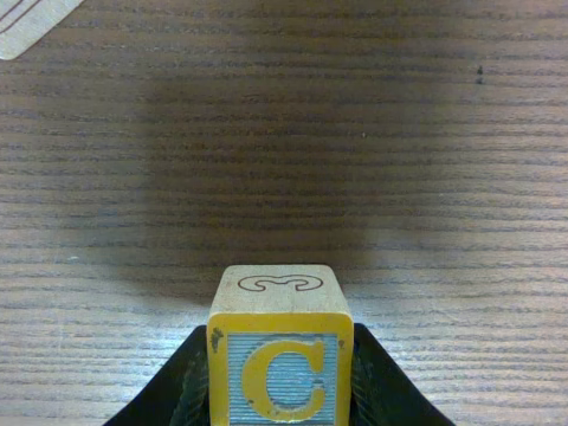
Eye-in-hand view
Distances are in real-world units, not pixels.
Please compute the straight-line distance between the point at (321, 52) and the point at (444, 264). ~67 millimetres.
Checking: how far is the point at (142, 400) from my camera right now? ~63 millimetres.
Find the depth of the point at (563, 273). ~113 millimetres.
What is the true 3D distance from the point at (38, 53) to the point at (219, 367)? ~85 millimetres.
